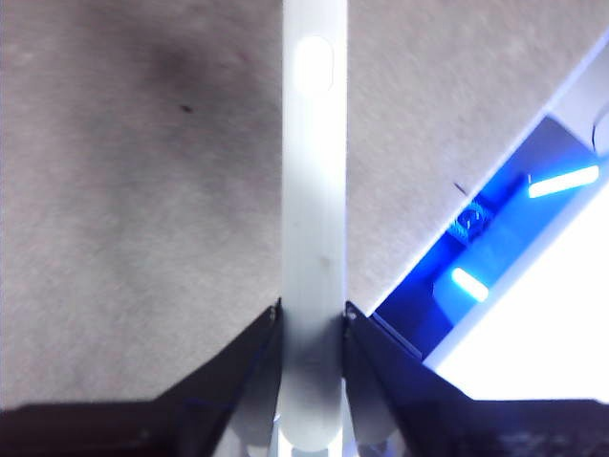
[INFO] camera-to-spot at pixel (203, 101) distance: 244 millimeters
[INFO] camera range to the brush handle @ (315, 190): 115 millimeters
[INFO] the spot at pixel (370, 364) or the spot at pixel (537, 272) farther away: the spot at pixel (537, 272)
[INFO] range delta the spot at pixel (166, 378) minus the spot at pixel (345, 398): 133 millimeters
[INFO] the spot at pixel (370, 364)–the spot at pixel (41, 280) distance: 233 millimeters
